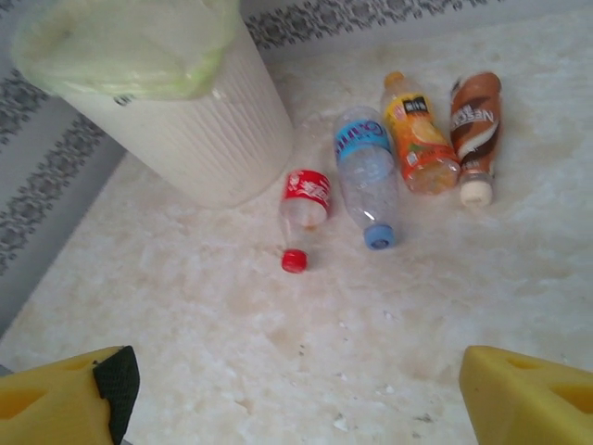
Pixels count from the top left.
Taking x as the pixel column, increasing rightward, which object would argmin over x return: the red-labelled bottle at pixel x=306, y=198 or the orange bottle at pixel x=429, y=164? the red-labelled bottle
If the orange bottle at pixel x=429, y=164 slides right in the image, does the sideways gap between it and the red-labelled bottle at pixel x=306, y=198 get smaller? no
